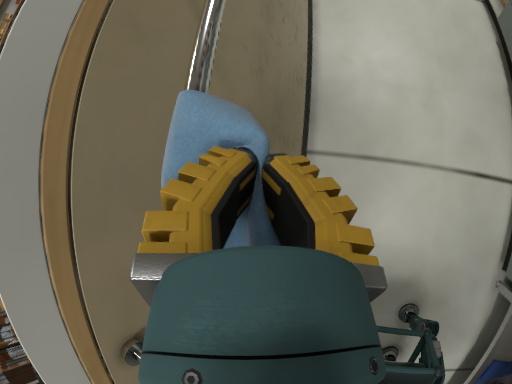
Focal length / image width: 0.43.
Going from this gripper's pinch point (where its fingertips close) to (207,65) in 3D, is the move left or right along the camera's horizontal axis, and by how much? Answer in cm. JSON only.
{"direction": "left", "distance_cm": 3.4}

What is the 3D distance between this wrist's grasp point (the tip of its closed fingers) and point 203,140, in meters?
0.04

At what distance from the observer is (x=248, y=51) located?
1.269 ft

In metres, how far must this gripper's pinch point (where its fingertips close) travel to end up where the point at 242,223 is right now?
0.04

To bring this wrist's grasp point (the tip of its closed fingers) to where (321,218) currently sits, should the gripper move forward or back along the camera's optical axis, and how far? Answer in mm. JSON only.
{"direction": "back", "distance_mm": 37}

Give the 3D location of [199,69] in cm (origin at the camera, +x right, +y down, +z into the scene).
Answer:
(-3.8, -8.3, 13.1)

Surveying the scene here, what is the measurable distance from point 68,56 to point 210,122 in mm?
163

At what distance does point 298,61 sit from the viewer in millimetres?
677

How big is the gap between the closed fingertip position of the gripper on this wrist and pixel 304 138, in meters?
0.78

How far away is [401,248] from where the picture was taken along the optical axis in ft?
2.42

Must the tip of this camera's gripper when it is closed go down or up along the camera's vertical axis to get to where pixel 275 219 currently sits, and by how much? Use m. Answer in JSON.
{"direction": "down", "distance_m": 0.018}

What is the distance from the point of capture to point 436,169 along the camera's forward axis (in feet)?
2.17

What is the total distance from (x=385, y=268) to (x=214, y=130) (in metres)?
0.92

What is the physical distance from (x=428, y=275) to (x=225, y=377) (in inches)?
40.38

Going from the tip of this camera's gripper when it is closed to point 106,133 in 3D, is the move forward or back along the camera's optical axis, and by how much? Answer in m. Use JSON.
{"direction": "forward", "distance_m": 0.061}

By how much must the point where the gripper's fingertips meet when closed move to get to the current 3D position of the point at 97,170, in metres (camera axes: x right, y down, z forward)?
(-0.155, -0.017, 0.058)

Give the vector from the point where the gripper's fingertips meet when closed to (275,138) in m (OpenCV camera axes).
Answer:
(0.051, -0.137, 0.449)

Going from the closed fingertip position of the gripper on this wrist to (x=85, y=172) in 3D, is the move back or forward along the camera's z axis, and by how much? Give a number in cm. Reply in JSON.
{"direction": "forward", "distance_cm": 4.6}

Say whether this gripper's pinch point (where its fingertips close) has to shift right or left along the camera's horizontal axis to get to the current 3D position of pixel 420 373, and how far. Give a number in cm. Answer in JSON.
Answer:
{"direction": "right", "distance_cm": 39.1}

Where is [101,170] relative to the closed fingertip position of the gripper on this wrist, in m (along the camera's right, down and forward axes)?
(-0.153, -0.017, 0.062)
